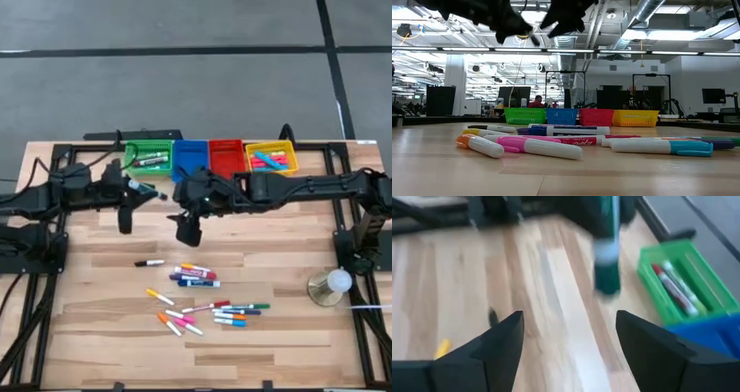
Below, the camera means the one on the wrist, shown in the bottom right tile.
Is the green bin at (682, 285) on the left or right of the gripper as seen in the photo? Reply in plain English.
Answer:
In the photo, the green bin at (682, 285) is found to the right of the gripper.
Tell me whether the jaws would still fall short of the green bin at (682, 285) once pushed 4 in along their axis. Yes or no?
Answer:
Yes
